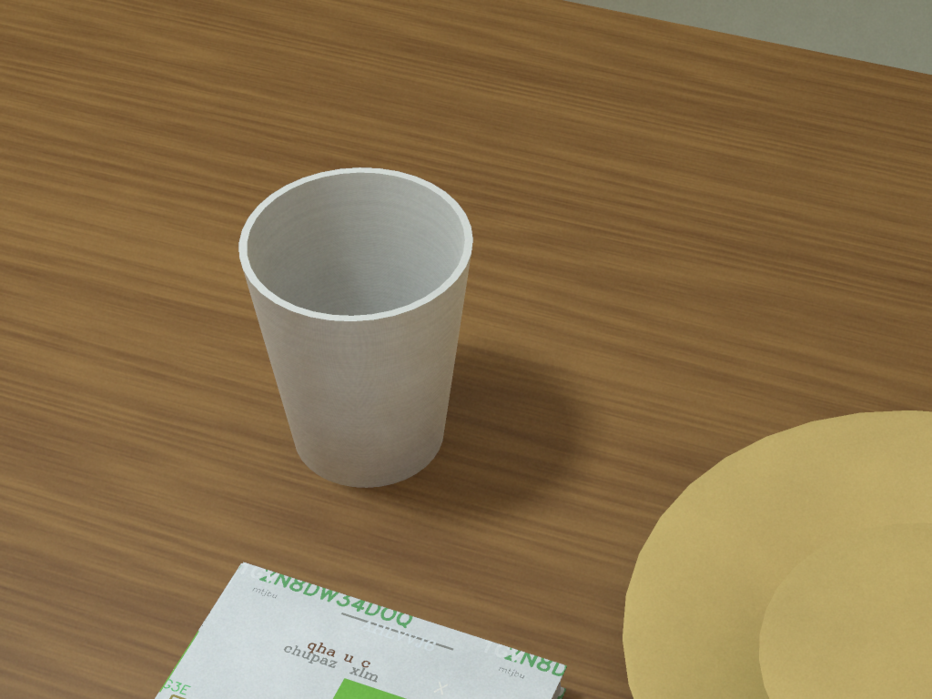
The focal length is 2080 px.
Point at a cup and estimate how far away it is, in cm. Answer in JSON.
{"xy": [360, 365], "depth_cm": 76.9}
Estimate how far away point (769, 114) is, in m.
1.001
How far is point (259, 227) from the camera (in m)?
0.795
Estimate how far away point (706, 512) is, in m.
0.800
